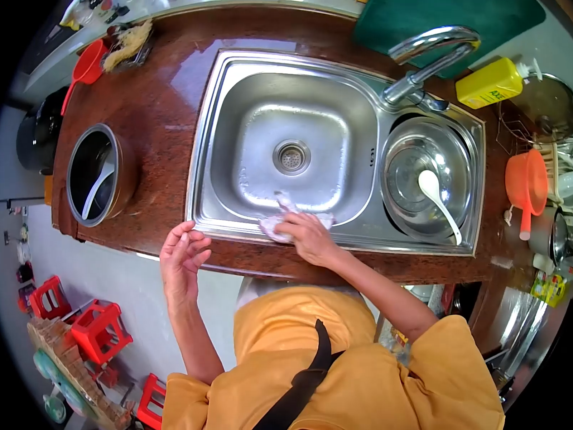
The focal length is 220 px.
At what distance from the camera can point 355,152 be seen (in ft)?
1.908

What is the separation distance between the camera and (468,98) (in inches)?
14.51

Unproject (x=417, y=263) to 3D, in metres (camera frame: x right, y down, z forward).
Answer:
(0.308, 0.117, 0.448)

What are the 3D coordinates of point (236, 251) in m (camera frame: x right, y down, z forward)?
(-0.102, 0.072, 0.437)

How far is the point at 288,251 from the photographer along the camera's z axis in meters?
0.441

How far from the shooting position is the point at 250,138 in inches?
24.37

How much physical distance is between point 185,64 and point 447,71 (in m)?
0.661

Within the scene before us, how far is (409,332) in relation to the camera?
28.3 centimetres

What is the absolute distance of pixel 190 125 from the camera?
0.410 metres

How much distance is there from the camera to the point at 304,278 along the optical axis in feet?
1.510

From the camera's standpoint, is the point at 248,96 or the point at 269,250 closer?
the point at 269,250

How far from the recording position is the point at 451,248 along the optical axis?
47.2 centimetres

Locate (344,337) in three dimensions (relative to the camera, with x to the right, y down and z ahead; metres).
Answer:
(0.086, 0.194, 0.302)

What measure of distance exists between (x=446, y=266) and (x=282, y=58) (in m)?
0.657

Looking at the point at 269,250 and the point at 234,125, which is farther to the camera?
the point at 234,125

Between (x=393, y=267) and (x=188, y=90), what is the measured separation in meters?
0.613

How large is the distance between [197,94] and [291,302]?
18.32 inches

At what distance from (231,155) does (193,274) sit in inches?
14.51

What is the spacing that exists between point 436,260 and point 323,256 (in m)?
0.321

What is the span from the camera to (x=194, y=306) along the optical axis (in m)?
0.294
